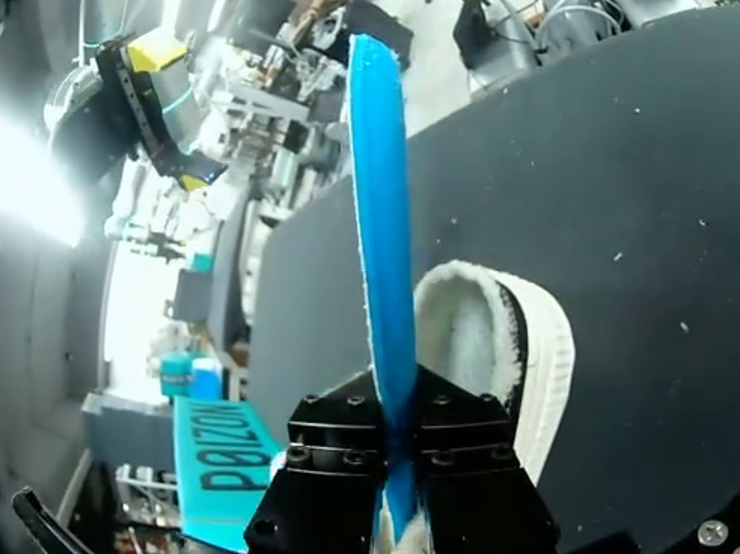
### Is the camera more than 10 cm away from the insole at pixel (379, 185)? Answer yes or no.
No.

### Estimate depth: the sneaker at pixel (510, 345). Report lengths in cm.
Its depth is about 9.9 cm.

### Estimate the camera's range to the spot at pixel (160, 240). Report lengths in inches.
It's 48.4 in away.

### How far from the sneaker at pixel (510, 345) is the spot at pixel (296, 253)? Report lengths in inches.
About 15.8 in apart.

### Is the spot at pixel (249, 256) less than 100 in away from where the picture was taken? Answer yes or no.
Yes.

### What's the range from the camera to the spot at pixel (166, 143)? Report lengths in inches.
It's about 8.5 in away.

